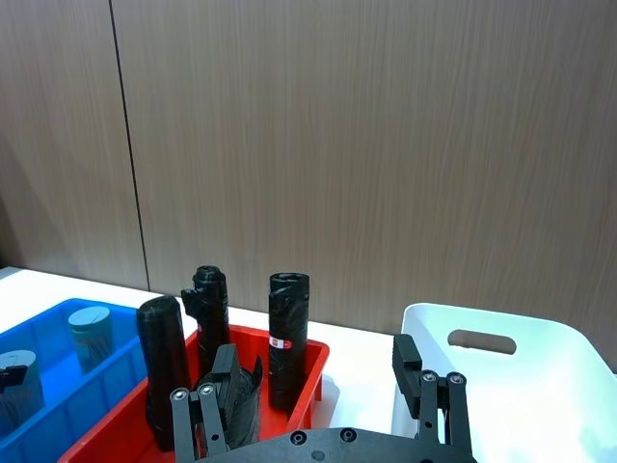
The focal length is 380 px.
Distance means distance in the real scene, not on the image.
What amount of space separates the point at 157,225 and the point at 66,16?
370mm

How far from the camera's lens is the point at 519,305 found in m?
0.54

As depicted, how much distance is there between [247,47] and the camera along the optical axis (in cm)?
55.0

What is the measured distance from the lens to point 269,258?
25.29 inches

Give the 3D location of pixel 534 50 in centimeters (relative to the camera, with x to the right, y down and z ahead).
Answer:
(27.0, -21.5, 44.5)

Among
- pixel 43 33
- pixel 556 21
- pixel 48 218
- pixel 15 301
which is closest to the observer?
pixel 556 21

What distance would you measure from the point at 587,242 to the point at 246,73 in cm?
52.2

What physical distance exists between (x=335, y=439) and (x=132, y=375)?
0.44 metres

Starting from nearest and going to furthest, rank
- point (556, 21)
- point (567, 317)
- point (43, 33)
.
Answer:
point (556, 21)
point (567, 317)
point (43, 33)

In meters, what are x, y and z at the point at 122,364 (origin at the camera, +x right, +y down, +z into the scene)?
(-0.219, 0.158, 0.449)

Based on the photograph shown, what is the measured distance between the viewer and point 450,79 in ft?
1.58

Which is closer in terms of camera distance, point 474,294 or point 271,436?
point 271,436

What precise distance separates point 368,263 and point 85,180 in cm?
54.7

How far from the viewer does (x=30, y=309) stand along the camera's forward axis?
681mm

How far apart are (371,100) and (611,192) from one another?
32.0cm

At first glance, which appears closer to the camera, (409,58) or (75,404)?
(75,404)

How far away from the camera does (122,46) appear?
0.61 meters

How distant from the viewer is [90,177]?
70.5 cm

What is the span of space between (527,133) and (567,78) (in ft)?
0.23

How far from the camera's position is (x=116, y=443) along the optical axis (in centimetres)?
35.7

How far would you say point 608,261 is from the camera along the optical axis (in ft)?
1.59

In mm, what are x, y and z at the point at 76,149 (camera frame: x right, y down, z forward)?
(-424, -151, 694)

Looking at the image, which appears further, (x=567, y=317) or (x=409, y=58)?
(x=567, y=317)
